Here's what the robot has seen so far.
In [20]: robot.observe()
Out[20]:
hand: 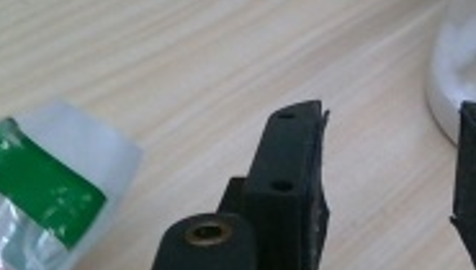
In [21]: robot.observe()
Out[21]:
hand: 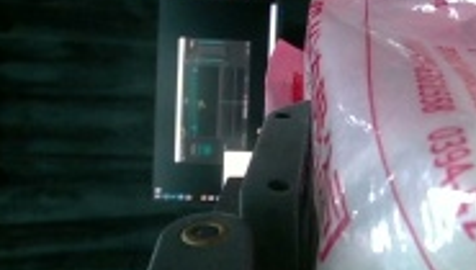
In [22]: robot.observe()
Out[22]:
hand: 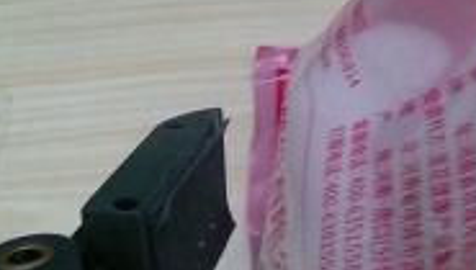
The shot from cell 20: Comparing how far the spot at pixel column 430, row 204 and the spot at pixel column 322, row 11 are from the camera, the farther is the spot at pixel column 322, row 11.
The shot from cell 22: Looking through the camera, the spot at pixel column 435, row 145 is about 3 in away.
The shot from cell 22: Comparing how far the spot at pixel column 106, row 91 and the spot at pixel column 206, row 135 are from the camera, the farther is the spot at pixel column 106, row 91.
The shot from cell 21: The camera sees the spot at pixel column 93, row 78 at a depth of 88 in.
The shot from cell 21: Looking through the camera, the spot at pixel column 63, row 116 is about 89 in away.
